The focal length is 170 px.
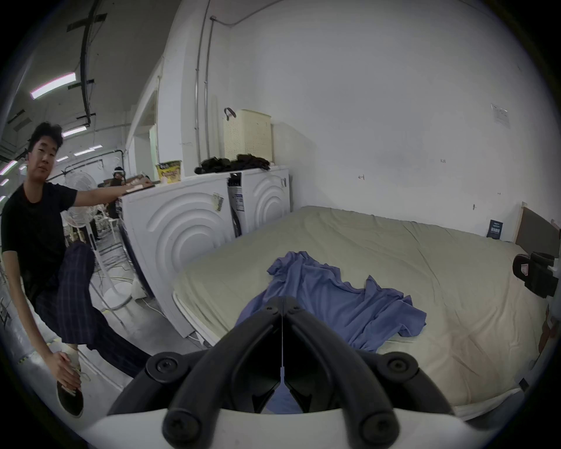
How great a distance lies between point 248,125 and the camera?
1.15m

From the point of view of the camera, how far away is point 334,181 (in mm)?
1284

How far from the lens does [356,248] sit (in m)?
0.66

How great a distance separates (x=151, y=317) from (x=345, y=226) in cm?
145.9

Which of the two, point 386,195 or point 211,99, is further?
point 211,99

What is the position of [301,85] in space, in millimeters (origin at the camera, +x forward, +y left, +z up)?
(1120, -184, 1231)

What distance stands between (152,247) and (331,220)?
965 millimetres

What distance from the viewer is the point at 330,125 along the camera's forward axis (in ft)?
3.73

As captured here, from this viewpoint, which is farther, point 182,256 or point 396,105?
point 396,105

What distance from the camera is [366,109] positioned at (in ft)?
3.07

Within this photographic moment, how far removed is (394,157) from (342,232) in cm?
73.8

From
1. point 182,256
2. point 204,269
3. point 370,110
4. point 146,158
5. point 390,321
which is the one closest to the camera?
point 390,321

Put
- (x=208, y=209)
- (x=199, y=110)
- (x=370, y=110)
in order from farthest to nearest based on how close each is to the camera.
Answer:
(x=199, y=110) → (x=370, y=110) → (x=208, y=209)

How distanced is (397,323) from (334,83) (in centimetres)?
154.2

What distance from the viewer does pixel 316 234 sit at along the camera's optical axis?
0.83 metres

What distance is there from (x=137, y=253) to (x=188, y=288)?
0.29 meters

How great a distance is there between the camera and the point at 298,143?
1347mm

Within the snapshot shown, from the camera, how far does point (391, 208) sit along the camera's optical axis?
1.08 m

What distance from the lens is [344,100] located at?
1000mm

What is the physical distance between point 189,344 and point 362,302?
95.3 centimetres

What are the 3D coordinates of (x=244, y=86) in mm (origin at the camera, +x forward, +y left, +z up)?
(1423, 415, 1576)

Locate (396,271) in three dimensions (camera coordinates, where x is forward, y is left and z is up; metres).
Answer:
(0.488, -0.415, -0.166)

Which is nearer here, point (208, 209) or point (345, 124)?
point (208, 209)
